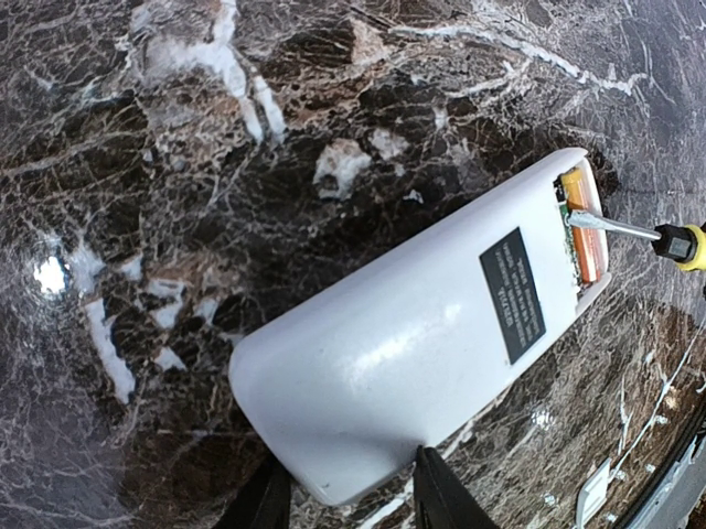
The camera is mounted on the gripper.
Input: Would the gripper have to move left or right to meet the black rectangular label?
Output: Right
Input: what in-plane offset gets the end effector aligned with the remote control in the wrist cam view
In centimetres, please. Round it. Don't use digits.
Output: One centimetre to the right, four centimetres up
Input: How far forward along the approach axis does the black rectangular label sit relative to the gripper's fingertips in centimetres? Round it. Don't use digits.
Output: Two centimetres
